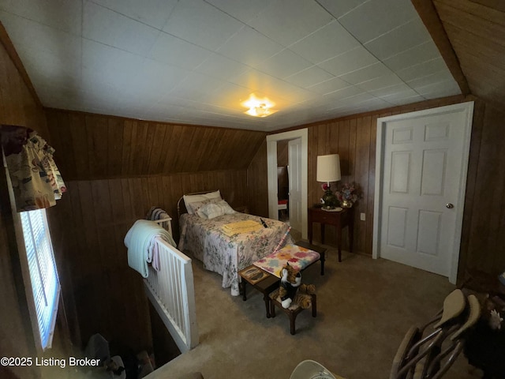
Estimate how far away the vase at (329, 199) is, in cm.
314.1
